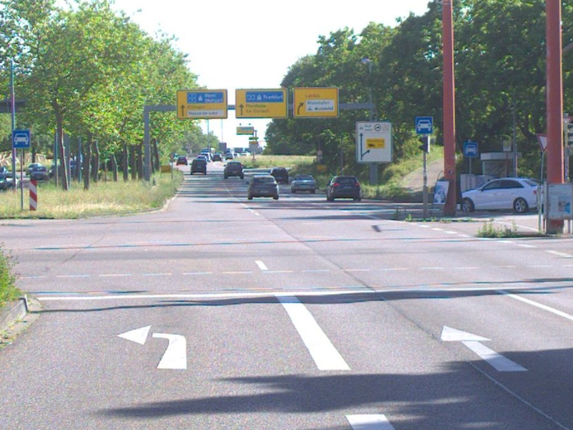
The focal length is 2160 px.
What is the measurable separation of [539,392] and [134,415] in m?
3.37

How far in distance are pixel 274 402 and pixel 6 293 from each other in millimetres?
6779

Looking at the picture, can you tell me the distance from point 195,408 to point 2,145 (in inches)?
2087

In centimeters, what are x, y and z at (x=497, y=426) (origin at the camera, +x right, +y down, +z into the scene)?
(130, 129, 1337)

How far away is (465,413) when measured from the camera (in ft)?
46.3

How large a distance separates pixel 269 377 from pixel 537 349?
348cm

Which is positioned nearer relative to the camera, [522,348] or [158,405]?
[158,405]

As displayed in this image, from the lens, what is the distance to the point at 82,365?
1733 cm

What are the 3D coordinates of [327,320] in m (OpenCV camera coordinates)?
(0.43, 1.10, 22.84)

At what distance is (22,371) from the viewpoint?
1664 centimetres

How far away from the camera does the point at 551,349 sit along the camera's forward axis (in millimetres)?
19067

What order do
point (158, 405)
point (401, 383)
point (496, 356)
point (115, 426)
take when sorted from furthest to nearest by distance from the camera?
point (496, 356) > point (401, 383) > point (158, 405) > point (115, 426)

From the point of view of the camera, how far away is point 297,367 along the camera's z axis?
17.2m

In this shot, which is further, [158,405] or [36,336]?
[36,336]

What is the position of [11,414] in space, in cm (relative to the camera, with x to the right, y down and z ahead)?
(-174, 126, 1370)

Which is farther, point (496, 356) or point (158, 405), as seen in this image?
point (496, 356)

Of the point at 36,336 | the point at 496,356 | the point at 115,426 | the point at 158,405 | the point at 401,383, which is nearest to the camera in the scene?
the point at 115,426

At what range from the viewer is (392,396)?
49.3ft

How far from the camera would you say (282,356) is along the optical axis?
1835 centimetres

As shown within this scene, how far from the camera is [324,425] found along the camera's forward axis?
13372 mm

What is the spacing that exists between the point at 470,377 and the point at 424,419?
307cm

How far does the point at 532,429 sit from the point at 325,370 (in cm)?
391

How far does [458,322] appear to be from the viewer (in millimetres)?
22519
